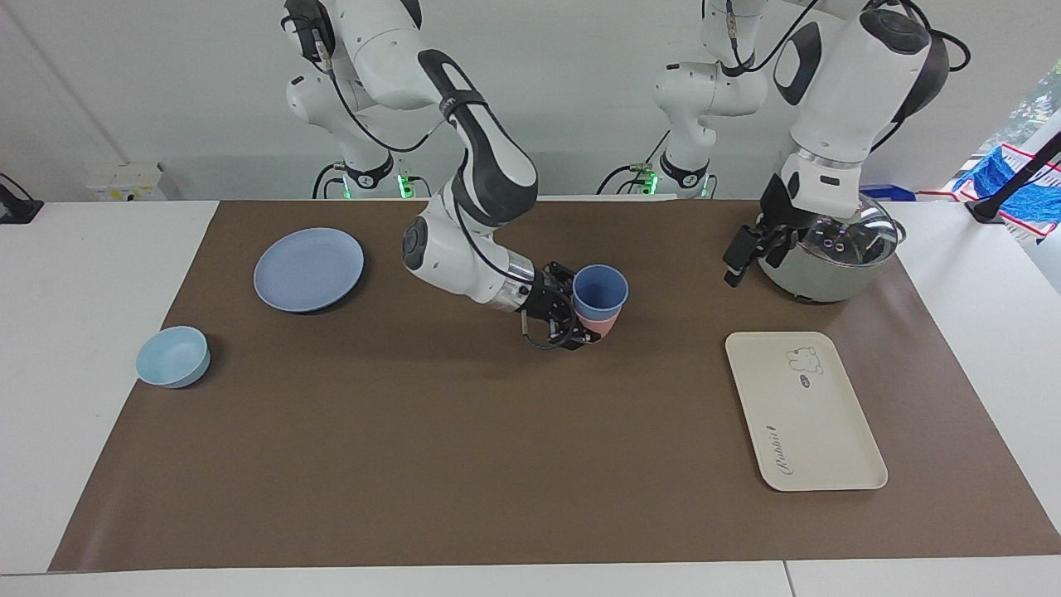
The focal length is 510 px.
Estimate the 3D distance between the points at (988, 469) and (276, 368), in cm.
129.5
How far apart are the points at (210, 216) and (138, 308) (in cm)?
26.7
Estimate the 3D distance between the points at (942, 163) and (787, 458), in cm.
184.9
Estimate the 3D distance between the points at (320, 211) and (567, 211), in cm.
59.0
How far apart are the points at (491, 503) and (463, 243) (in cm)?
44.5
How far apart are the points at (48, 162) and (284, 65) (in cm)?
102.4
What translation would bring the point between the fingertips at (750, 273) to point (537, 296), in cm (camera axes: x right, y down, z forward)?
-31.0, 3.4, 0.4
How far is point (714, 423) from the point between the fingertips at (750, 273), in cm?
32.0
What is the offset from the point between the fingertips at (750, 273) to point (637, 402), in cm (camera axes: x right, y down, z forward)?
-12.1, 23.0, 20.4
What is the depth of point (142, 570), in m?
0.768
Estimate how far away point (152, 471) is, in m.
0.853
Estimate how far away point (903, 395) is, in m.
0.965
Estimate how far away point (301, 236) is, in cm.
113.8
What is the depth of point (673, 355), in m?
1.000
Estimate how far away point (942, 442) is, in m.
0.914
